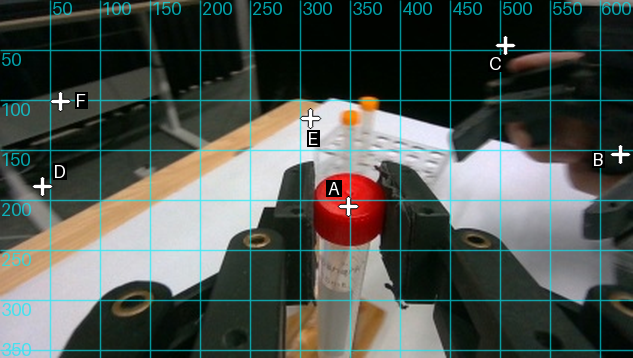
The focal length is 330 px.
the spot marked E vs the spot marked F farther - the spot marked F
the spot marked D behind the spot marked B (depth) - 128.0 cm
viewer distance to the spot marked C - 83.1 cm
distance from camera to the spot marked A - 8.7 cm
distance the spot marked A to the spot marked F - 177.8 cm
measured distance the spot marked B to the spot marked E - 49.1 cm
